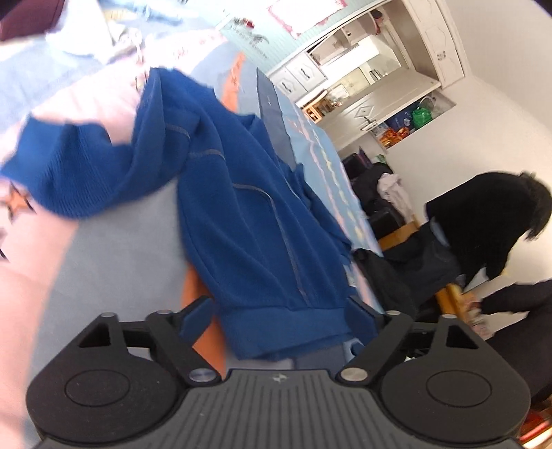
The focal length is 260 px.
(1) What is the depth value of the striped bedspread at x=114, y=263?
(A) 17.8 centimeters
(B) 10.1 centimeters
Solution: A
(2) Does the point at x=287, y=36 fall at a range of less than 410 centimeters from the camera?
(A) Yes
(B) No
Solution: A
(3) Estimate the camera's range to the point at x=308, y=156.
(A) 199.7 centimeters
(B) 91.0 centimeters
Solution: B
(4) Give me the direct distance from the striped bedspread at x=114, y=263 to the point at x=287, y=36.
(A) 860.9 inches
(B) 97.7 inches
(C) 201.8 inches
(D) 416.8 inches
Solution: B
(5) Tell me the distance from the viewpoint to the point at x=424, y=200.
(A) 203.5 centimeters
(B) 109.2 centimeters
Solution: A
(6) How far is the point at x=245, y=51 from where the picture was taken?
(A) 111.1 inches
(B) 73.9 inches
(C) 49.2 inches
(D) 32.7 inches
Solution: B
